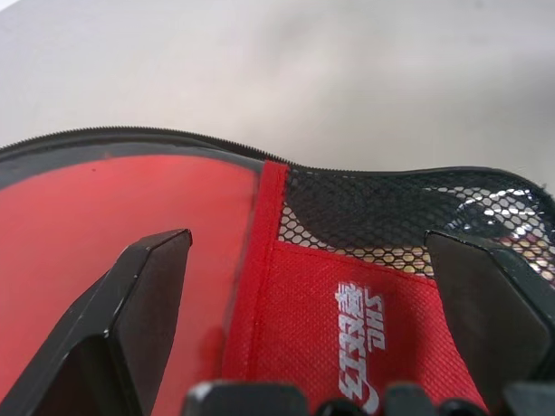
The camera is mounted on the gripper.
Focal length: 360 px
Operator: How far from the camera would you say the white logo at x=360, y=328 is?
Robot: 10.1 centimeters
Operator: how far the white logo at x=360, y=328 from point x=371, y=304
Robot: 0.8 centimeters
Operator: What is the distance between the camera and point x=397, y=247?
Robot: 12.0 centimeters
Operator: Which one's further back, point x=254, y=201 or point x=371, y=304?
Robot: Point x=254, y=201
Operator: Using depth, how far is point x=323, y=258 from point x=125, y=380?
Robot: 6.8 centimeters
